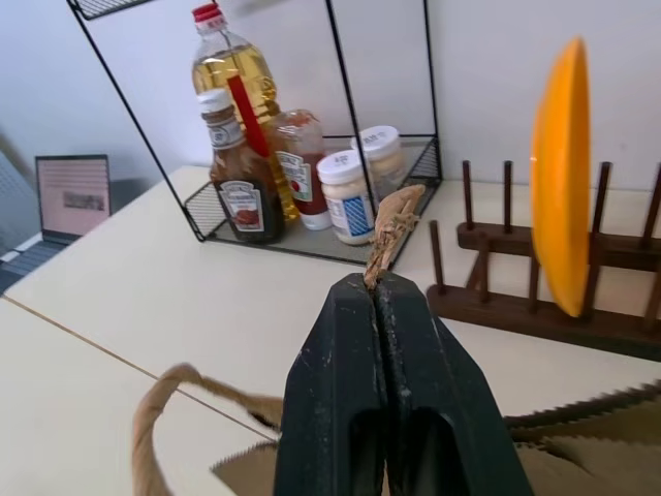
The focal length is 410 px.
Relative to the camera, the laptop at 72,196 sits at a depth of one hundred two centimetres.
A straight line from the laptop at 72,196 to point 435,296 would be one hundred centimetres long.
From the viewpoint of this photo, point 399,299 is eight centimetres away.
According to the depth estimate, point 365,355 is seven centimetres from the camera.
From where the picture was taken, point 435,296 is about thirty-seven centimetres away.
